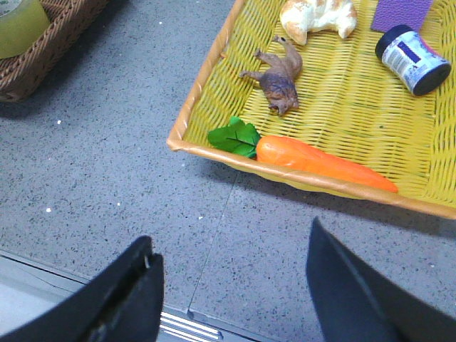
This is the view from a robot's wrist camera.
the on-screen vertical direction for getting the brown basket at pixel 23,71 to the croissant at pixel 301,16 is up
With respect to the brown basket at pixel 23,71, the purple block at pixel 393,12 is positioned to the right in the frame.
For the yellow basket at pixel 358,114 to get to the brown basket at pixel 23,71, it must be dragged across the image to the left.
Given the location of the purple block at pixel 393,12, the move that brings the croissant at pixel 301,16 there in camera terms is 0.12 m right, 0.00 m up and 0.00 m back.
